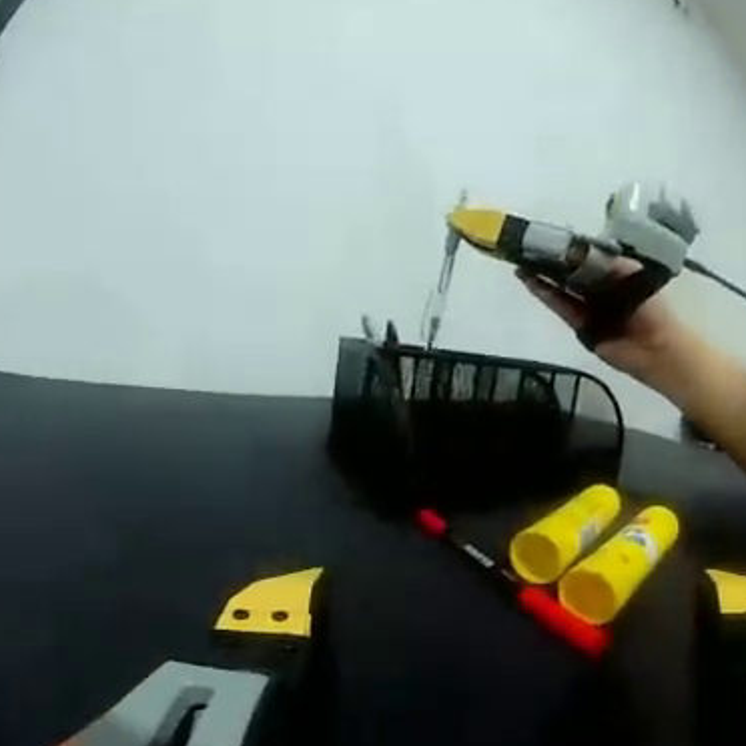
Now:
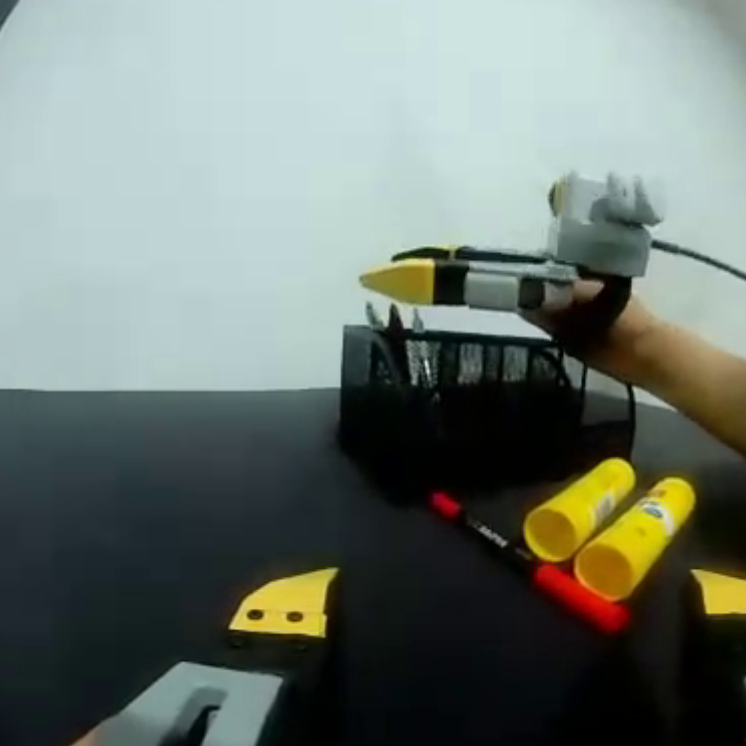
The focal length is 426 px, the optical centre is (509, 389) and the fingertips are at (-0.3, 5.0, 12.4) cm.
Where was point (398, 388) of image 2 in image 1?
[390, 401]
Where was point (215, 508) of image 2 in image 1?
[202, 507]
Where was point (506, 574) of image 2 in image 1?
[491, 594]
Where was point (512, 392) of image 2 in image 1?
[502, 411]
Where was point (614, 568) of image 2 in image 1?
[597, 593]
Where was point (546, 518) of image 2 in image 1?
[532, 541]
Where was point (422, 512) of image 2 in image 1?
[408, 527]
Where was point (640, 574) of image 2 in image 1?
[623, 599]
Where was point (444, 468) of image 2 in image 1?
[431, 484]
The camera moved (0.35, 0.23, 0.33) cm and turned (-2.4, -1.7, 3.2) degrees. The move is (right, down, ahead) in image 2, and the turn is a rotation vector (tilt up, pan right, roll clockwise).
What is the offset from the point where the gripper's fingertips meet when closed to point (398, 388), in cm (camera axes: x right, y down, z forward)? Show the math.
Same point in image 1: (390, 401)
Lens distortion: small
With the camera's turn undone = (390, 401) rotated by (2.4, 1.7, -3.2) degrees = (404, 389)
Parallax in x = 404 - 398 = 6 px, too small to triangulate
Depth by eye: about 26.4 cm
Right of the camera: about -7.1 cm
Down from the camera: about -0.1 cm
From the fingertips = (right, down, depth) - fingertips = (-7.1, -0.1, 26.4) - (-0.3, 5.0, 12.4) = (-6.8, -5.1, 14.0) cm
Is that point where the fingertips would close? no
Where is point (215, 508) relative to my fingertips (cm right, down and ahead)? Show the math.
Same point in image 1: (202, 507)
Lens distortion: too large to triangulate
Depth by eye: about 18.8 cm
Right of the camera: about -16.3 cm
Down from the camera: about 6.6 cm
From the fingertips = (right, down, depth) - fingertips = (-16.3, 6.6, 18.8) - (-0.3, 5.0, 12.4) = (-16.0, 1.6, 6.4) cm
Is that point where the fingertips would close? no
